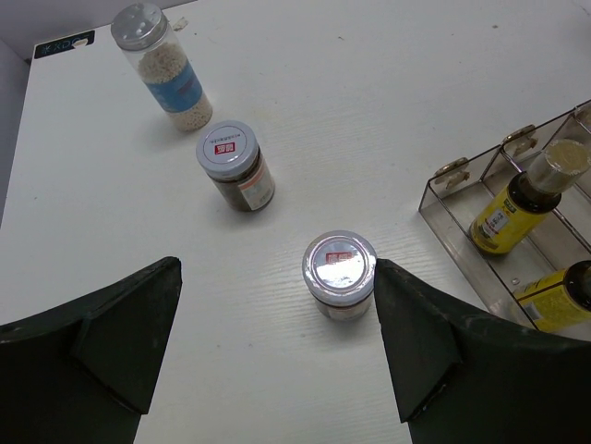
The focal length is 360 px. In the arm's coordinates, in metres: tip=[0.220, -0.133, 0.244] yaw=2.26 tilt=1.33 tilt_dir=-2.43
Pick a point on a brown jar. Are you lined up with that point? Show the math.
Brown jar: pixel (231, 157)
Where the gripper would land if lowered straight down: (311, 343)
Gap right in the picture ≈ -0.068 m
Gap up in the picture ≈ 0.160 m
Picture right, in the arm's axes = (cos(yaw), sin(yaw)) = (cos(2.26), sin(2.26)) = (-0.636, 0.772)
Picture up, in the arm's axes = (-sin(yaw), cos(yaw)) = (-0.772, -0.636)
Move = gap right × picture right + gap up × picture up = -0.068 × (-0.636, 0.772) + 0.160 × (-0.772, -0.636) = (-0.080, -0.154) m
Goal = tip + move = (0.220, -0.133) + (-0.080, -0.154) = (0.140, -0.287) m
Length of the move = √((-0.080)² + (-0.154)²) = 0.174 m
Lined up (within 0.02 m)? 0.174 ≥ 0.02, so no
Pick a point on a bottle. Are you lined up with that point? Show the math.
Bottle: pixel (530, 196)
Where the gripper would land if lowered straight down: (311, 343)
Gap right in the picture ≈ 0.171 m
Gap up in the picture ≈ 0.085 m
Picture right, in the arm's axes = (cos(yaw), sin(yaw)) = (cos(2.26), sin(2.26)) = (-0.636, 0.772)
Picture up, in the arm's axes = (-sin(yaw), cos(yaw)) = (-0.772, -0.636)
Move = gap right × picture right + gap up × picture up = 0.171 × (-0.636, 0.772) + 0.085 × (-0.772, -0.636) = (-0.174, 0.078) m
Goal = tip + move = (0.220, -0.133) + (-0.174, 0.078) = (0.046, -0.055) m
Length of the move = √((-0.174)² + 0.078²) = 0.191 m
Lined up (within 0.02 m)? 0.191 ≥ 0.02, so no
